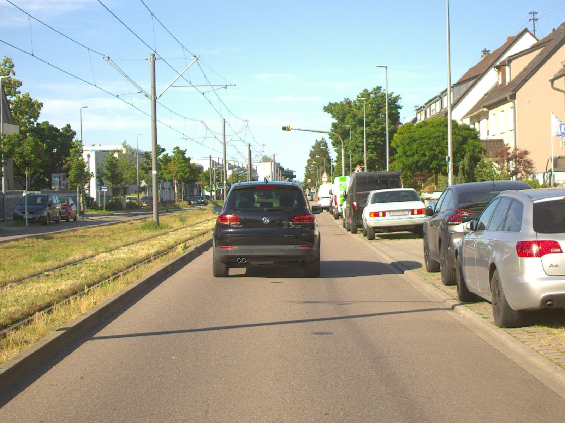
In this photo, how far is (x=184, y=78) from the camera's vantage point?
49220 mm

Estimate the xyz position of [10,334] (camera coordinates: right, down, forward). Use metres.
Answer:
(-2.92, 1.32, 13.01)

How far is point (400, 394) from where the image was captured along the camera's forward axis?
358 inches

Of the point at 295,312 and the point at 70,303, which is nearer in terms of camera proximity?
the point at 295,312

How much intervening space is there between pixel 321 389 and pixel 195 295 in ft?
26.6

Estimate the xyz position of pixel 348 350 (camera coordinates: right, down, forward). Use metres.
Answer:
(0.64, 1.32, 11.59)

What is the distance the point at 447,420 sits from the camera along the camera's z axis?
8.13m

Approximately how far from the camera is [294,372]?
1009 cm

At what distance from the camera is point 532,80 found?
204ft

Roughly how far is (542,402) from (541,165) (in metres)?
48.0

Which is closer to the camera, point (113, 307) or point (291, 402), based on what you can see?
point (291, 402)

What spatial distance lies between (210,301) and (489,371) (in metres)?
6.67

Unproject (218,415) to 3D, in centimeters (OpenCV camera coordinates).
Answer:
(-43, 138, 825)

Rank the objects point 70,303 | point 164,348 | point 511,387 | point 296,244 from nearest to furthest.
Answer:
1. point 511,387
2. point 164,348
3. point 70,303
4. point 296,244

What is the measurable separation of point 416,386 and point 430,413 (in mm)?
1083

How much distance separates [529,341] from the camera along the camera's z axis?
39.1ft

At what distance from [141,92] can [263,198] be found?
3049 cm

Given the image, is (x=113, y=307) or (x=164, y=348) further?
(x=113, y=307)

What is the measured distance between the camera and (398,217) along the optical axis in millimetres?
34161

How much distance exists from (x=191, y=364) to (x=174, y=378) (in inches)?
28.1

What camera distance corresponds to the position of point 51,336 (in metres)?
12.3

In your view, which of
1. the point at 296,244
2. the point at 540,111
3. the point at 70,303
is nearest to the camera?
the point at 70,303

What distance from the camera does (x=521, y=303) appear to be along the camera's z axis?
12.5 m
